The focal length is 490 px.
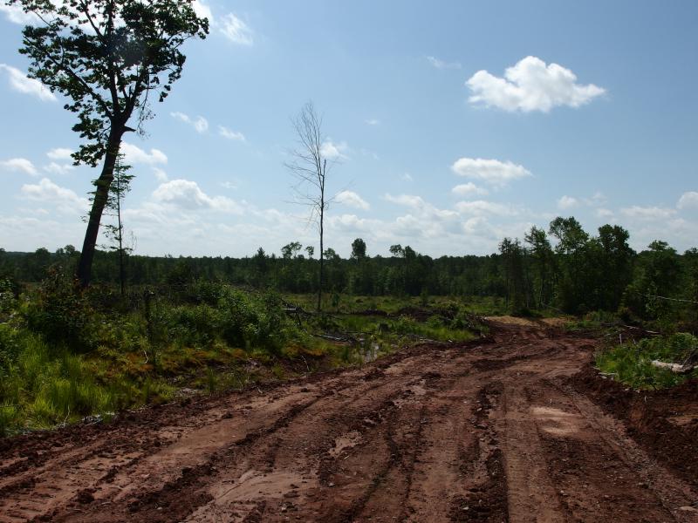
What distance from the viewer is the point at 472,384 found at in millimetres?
11008

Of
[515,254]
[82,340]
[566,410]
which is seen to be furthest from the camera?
[515,254]

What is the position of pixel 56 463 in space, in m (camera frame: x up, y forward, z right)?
(-2.27, 5.47, -3.29)

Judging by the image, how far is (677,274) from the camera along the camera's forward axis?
165 ft

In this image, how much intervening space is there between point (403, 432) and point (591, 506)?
2862 mm

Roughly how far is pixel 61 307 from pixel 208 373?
10.9 ft

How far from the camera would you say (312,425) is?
7227mm

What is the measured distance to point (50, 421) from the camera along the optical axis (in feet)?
24.1

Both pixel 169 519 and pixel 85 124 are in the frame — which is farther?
pixel 85 124

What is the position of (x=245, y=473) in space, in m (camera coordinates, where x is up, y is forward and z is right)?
(-2.32, 5.33, -1.13)

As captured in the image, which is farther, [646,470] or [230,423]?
[230,423]

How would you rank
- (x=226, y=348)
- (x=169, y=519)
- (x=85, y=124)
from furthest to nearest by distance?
(x=85, y=124)
(x=226, y=348)
(x=169, y=519)

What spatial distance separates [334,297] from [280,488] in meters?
31.8

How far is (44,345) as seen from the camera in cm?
934

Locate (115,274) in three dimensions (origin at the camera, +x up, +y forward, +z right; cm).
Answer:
(-115, 4444, -2129)

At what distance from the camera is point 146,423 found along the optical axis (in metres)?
7.24

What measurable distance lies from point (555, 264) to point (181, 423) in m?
57.6

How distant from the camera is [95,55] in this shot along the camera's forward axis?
57.9ft

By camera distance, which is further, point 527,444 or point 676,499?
point 527,444

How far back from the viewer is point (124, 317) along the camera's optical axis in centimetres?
1242

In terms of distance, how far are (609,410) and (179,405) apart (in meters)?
7.34

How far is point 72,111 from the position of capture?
59.8 feet

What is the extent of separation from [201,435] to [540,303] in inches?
2224
